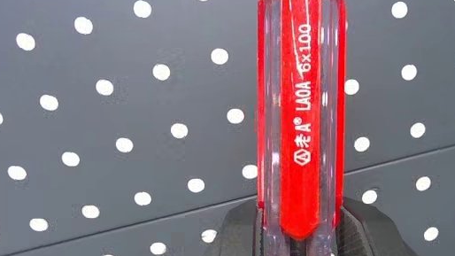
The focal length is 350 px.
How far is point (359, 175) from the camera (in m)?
0.15
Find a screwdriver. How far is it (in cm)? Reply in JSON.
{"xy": [302, 18], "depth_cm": 8.3}
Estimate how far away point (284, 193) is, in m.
0.09
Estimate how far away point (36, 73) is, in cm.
13.4
